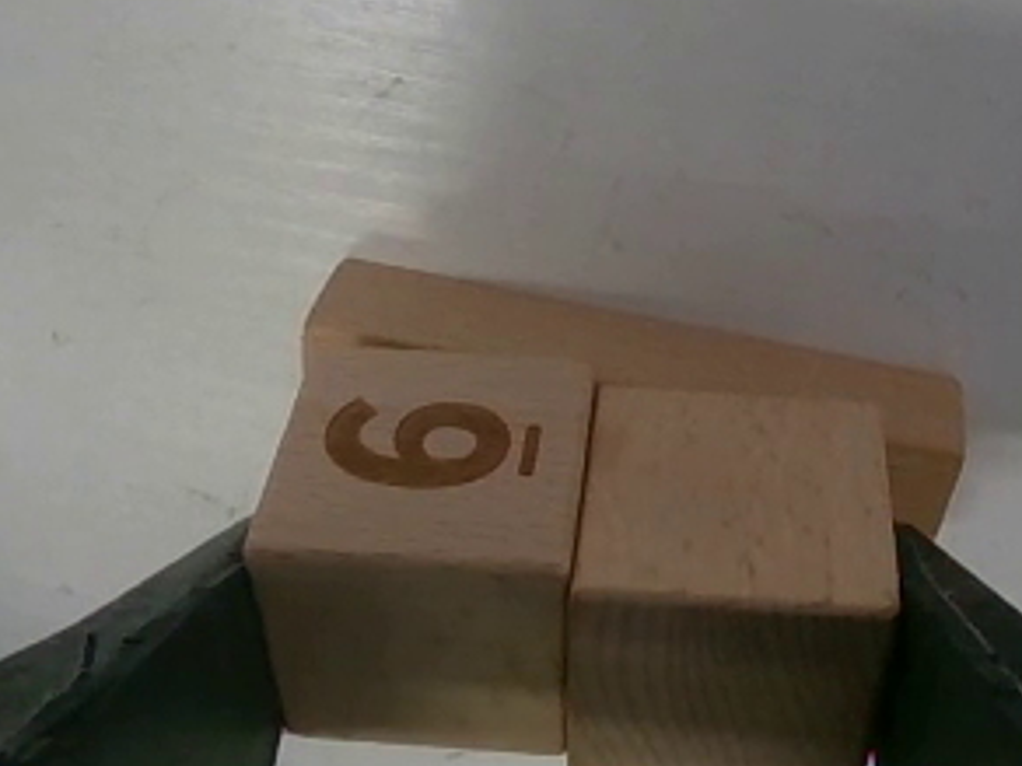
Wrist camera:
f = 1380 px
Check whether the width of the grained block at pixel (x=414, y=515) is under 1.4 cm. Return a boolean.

False

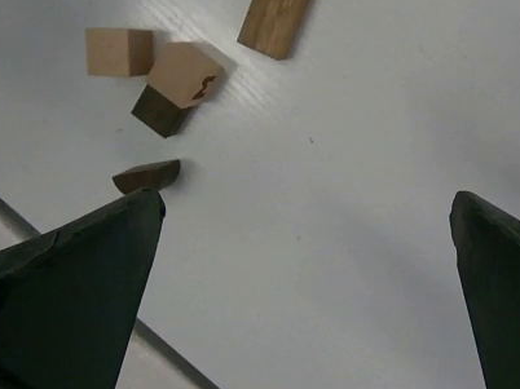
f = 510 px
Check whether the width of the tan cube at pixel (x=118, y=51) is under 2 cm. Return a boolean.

False

